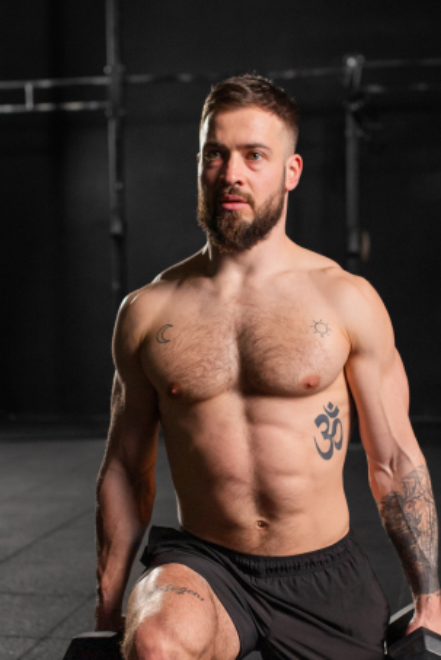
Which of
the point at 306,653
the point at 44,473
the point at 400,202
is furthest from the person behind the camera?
the point at 400,202

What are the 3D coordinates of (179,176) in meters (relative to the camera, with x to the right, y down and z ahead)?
(-0.30, -1.13, 8.09)

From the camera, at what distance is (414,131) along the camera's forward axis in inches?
305

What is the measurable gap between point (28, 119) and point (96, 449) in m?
2.80

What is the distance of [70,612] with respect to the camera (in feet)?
10.8

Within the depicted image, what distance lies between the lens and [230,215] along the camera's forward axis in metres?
1.85

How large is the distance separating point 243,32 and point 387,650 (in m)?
6.73

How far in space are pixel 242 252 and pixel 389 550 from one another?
246 centimetres

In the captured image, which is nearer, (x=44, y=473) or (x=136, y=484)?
(x=136, y=484)

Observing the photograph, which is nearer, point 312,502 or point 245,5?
point 312,502

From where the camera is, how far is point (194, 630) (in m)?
1.61

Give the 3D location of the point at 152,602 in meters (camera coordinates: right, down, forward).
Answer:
(-0.11, 0.42, 1.64)

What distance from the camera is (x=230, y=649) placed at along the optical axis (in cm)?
173

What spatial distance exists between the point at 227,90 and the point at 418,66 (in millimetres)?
5522

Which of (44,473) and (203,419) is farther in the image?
(44,473)

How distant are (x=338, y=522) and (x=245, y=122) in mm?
722

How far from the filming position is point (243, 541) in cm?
186

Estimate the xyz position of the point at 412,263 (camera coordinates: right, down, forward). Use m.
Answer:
(1.38, -0.47, 7.77)

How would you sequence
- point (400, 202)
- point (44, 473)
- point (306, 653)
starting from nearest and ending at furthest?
point (306, 653) < point (44, 473) < point (400, 202)

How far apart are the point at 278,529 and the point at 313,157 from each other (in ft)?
20.5

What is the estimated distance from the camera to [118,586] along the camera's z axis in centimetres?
183

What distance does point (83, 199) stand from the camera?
8217 millimetres

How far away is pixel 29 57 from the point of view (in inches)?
325
